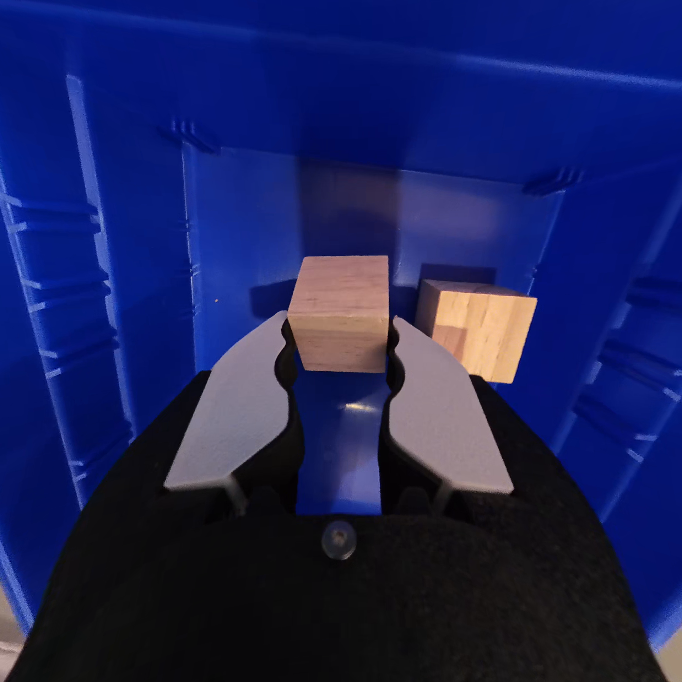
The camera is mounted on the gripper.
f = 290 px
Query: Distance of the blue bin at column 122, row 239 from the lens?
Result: 11.4 centimeters.
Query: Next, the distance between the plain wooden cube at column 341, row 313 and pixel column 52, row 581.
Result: Looks like 9.0 centimeters.
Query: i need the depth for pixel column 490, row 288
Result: Roughly 13.5 centimeters from the viewpoint.
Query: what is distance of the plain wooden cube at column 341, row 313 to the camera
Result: Roughly 10.6 centimeters.
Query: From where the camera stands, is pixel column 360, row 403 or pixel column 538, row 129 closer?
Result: Pixel column 538, row 129 is nearer.
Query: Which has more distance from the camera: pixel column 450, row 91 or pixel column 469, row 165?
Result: The more distant is pixel column 469, row 165.
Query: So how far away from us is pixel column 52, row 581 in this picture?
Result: 4.6 centimeters, roughly.
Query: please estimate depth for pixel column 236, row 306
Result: Pixel column 236, row 306 sits about 16.3 centimeters away.
